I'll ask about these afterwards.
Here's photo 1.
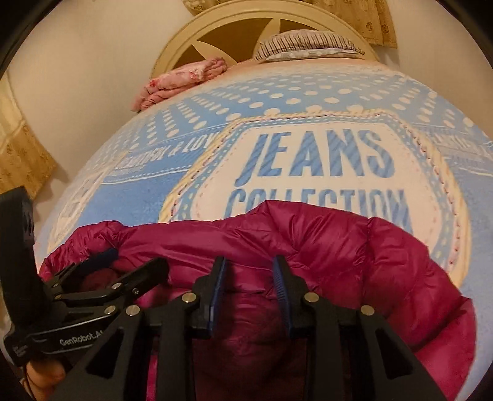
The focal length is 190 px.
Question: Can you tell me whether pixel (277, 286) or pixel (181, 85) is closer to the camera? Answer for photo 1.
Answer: Pixel (277, 286)

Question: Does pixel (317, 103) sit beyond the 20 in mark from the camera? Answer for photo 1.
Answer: No

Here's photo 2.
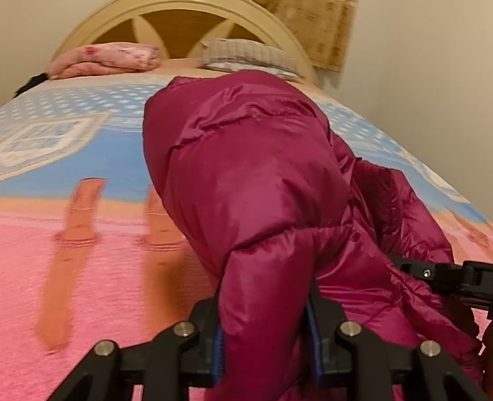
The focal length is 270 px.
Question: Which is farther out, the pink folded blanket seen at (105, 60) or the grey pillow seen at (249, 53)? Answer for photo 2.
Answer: The grey pillow

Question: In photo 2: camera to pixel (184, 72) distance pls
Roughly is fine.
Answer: 47 in

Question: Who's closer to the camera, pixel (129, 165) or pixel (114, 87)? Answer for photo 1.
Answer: Pixel (129, 165)

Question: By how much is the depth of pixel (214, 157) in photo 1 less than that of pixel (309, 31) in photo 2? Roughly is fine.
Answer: 52 in

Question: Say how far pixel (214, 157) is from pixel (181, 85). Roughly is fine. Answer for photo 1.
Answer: 34 in

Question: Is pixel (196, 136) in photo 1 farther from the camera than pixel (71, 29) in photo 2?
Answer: No

